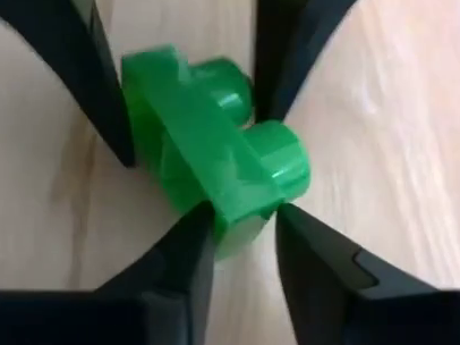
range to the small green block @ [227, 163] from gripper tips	2.1 cm
